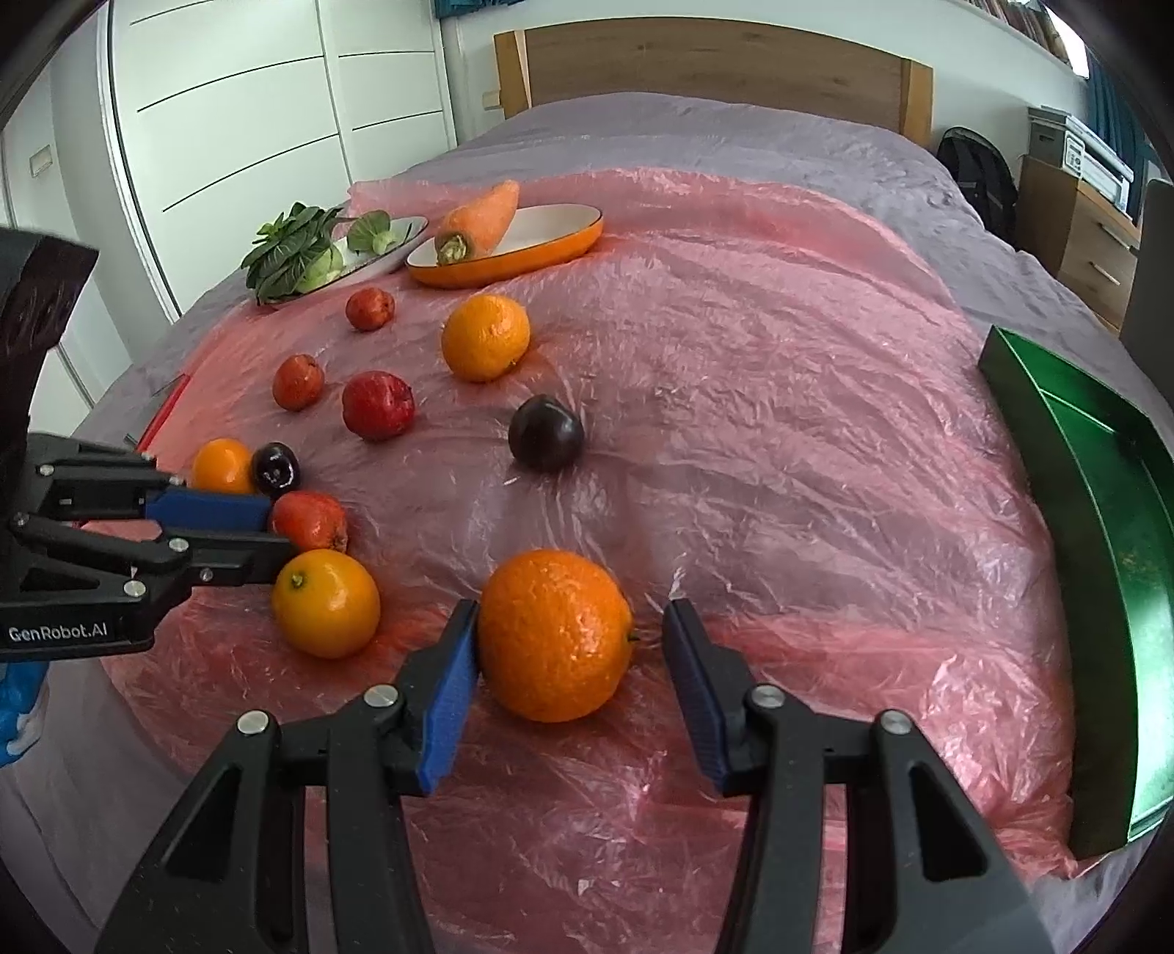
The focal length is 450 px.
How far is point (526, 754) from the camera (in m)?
0.100
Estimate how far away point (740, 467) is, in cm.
14.3
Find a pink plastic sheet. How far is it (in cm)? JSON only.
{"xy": [800, 459], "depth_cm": 14.3}
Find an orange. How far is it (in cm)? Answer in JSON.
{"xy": [556, 621], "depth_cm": 10.0}
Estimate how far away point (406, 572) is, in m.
0.143
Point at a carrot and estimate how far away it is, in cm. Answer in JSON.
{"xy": [475, 227], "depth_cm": 29.5}
